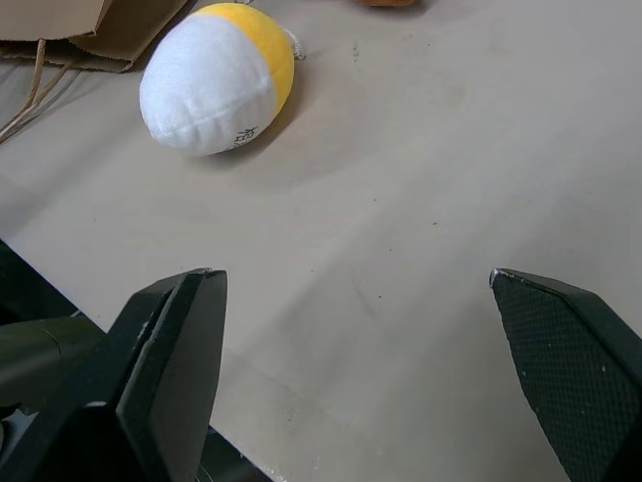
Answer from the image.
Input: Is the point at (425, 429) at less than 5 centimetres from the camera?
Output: no
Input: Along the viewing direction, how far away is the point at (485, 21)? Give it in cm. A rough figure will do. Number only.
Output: 21
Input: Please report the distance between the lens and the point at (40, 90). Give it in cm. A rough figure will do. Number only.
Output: 30
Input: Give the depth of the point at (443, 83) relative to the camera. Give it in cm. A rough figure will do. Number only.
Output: 20
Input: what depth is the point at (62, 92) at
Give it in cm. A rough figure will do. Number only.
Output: 29
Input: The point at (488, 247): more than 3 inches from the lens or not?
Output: yes
